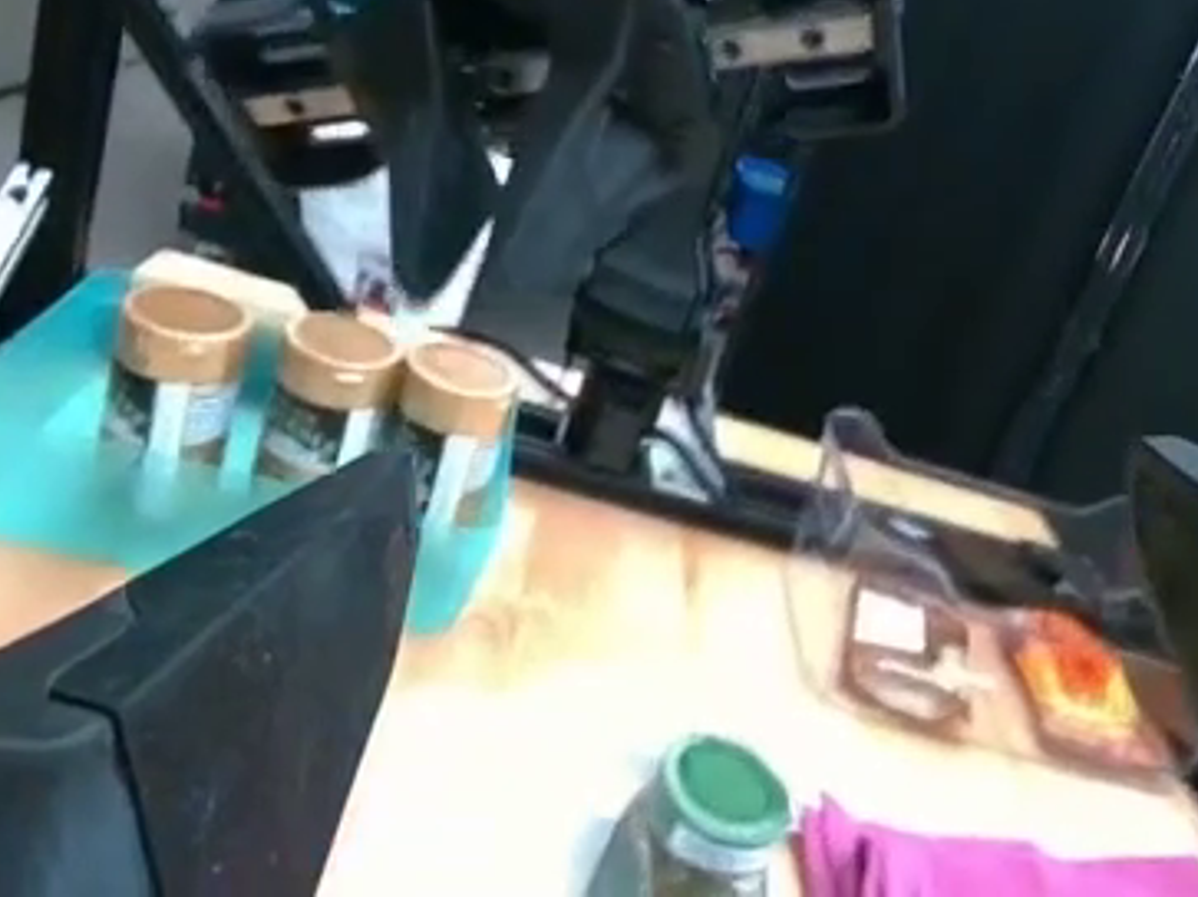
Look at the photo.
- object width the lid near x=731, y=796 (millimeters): 41
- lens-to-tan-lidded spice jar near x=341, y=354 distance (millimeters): 510
